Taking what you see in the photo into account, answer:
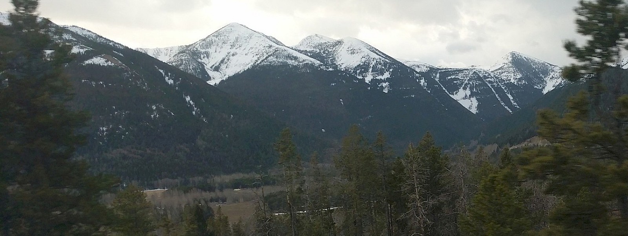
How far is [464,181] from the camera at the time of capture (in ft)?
110

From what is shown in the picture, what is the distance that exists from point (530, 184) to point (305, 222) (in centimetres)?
2323

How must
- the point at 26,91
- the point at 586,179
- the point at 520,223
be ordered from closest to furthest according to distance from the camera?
the point at 586,179, the point at 26,91, the point at 520,223

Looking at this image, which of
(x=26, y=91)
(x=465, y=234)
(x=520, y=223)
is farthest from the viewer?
(x=465, y=234)

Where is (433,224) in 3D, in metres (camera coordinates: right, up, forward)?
(8.46, -7.49, 29.48)

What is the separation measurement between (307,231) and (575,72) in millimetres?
26170

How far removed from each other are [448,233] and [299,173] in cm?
1178

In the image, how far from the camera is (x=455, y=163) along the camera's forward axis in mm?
32844

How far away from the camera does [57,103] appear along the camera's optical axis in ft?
37.7

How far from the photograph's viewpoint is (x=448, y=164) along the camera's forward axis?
30.6 m

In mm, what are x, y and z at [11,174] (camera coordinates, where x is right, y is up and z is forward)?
(-7718, -1427, 10664)

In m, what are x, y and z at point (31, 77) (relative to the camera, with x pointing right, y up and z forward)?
(-7.63, 1.10, 11.30)

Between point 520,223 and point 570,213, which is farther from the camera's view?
point 520,223

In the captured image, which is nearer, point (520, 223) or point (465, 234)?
point (520, 223)

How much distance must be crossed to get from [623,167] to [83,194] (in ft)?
42.7

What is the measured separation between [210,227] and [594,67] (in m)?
38.3

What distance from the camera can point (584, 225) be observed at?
29.8 feet

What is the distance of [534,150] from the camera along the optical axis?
9.78 metres

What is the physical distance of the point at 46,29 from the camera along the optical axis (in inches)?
479

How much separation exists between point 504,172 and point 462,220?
653 inches

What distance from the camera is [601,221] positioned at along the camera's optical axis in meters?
8.71

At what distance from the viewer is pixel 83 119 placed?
12219mm

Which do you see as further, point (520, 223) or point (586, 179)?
point (520, 223)
